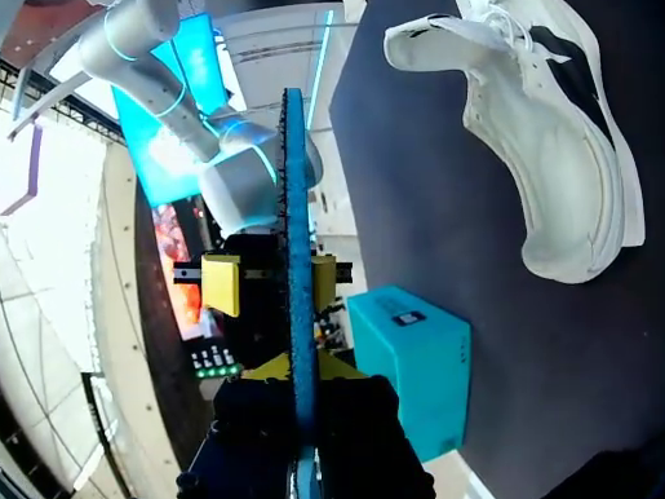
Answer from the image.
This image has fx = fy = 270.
which one closer to camera, the point at (306,17) or the point at (470,291)?
=> point at (470,291)
Find the depth of the point at (136,116). In centimeters, please.
=> 109
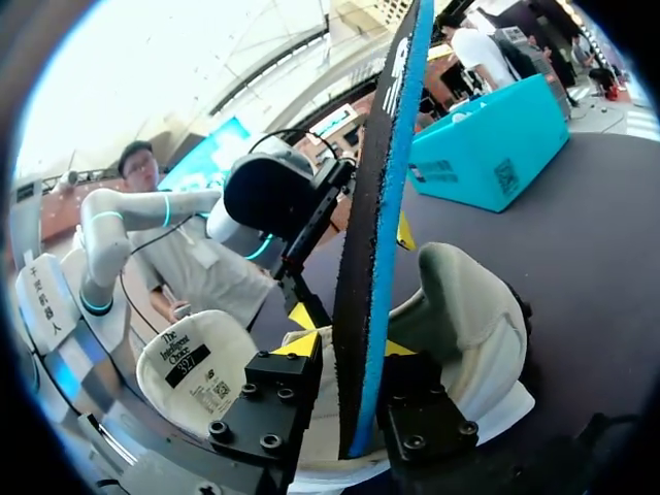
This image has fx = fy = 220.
which one closer to camera, the point at (221,102) or the point at (307,77)?
=> point at (221,102)
Find the depth of the point at (191,206). In centimeters, please.
=> 55
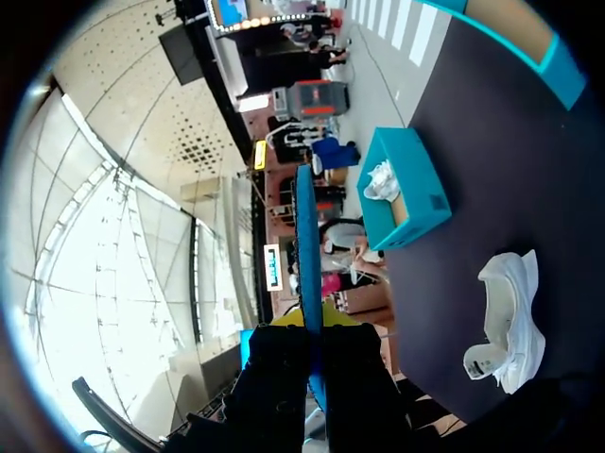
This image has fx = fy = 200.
which one closer to camera, the point at (232,157) or the point at (197,315)?
=> point at (197,315)
Find the depth of the point at (151,255). In centimeters, please.
=> 365
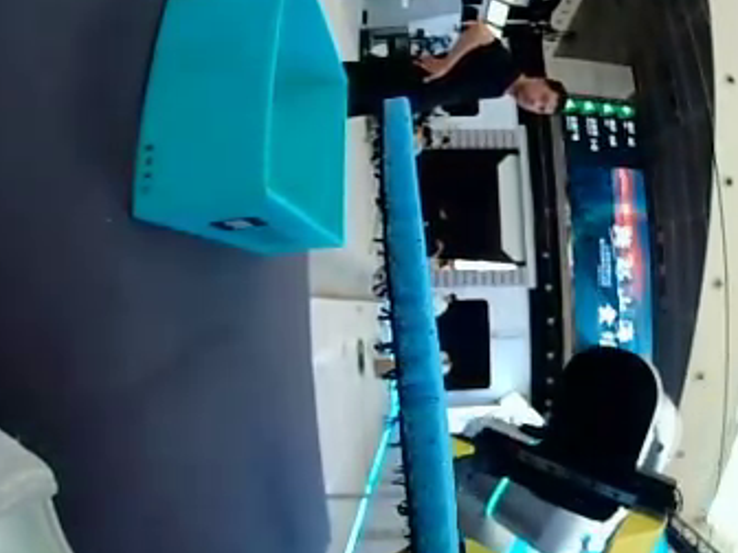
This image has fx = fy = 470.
which one closer to camera, the point at (664,134) or the point at (262,62)?
=> point at (262,62)
Find the depth of the point at (734,38). In centimeters, please.
=> 379
